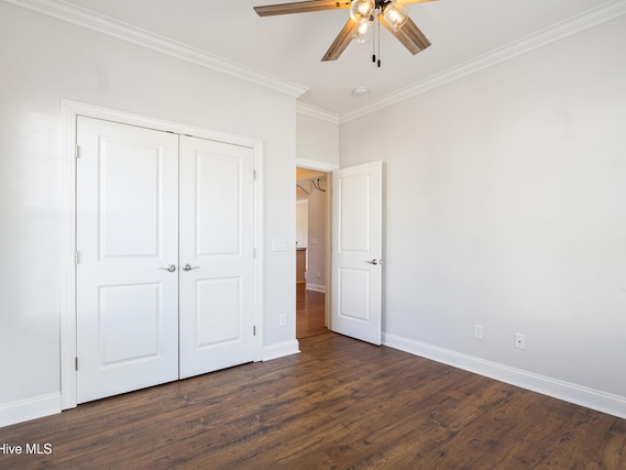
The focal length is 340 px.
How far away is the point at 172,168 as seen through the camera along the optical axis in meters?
2.75

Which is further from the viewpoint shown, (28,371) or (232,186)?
(232,186)

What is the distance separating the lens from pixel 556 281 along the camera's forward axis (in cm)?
265

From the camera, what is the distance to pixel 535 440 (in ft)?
6.74

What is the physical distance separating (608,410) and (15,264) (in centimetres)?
413

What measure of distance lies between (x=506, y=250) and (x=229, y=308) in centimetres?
251

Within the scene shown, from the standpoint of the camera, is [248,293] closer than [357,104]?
Yes

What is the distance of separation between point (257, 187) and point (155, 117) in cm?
106

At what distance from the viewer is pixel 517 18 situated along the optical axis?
2.49 metres

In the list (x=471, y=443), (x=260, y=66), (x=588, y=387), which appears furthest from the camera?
(x=260, y=66)

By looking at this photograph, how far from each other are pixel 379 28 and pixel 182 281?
2.53 metres

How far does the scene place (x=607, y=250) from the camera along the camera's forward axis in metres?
2.41

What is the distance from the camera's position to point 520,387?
277cm

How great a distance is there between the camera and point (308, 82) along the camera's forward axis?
135 inches

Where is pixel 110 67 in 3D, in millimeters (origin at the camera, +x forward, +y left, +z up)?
(2494, 1533, 1265)

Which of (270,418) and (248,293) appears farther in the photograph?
(248,293)

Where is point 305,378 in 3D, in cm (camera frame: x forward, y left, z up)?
(289, 7, -123)

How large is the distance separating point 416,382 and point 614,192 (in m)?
2.03

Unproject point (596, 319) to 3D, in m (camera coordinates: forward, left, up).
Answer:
(2.46, -2.03, -0.61)

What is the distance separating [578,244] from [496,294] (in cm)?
72

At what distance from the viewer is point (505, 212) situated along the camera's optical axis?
9.61ft

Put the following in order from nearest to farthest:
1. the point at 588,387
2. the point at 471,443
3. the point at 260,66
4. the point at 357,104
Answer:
the point at 471,443 → the point at 588,387 → the point at 260,66 → the point at 357,104

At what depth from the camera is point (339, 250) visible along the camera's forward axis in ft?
14.0
